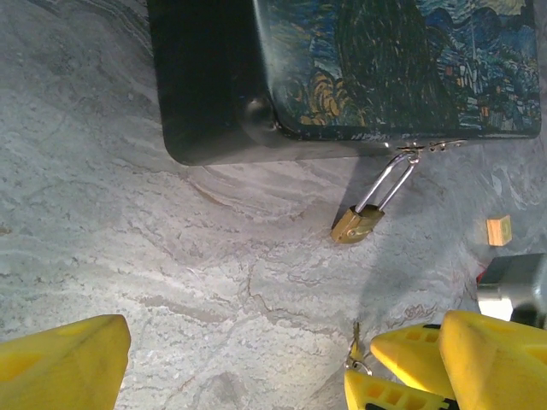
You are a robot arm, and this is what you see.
**What is the projected distance from the fingertips to the key along the approach direction? Reply in plain English.**
The approach depth from the fingertips to the key is about 106 millimetres.

**pointing at the key: required horizontal and vertical move
Reply in plain English.**
The alignment correction needed for the key in the gripper's own frame is 54 millimetres right and 119 millimetres down.

**vertical gripper-frame offset to the painted box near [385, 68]? Reply in plain English.**
The tool-frame vertical offset from the gripper line to the painted box comes out to 64 millimetres up.

**From the tips of the fingers, how far forward along the approach axis is the small tan block? Reply in plain English.**
Along the tool axis, the small tan block sits beyond the tool tip by 256 millimetres.

**With respect to the gripper, is the painted box located on the left or on the right? Reply in plain English.**
To reach the painted box, the hand has to go right.

**Left or right of the claw is the small tan block? Reply in plain English.**
To reach the small tan block, the hand has to go right.

**Is the brass padlock on the gripper's right or left side? Reply in plain English.**
To reach the brass padlock, the hand has to go right.

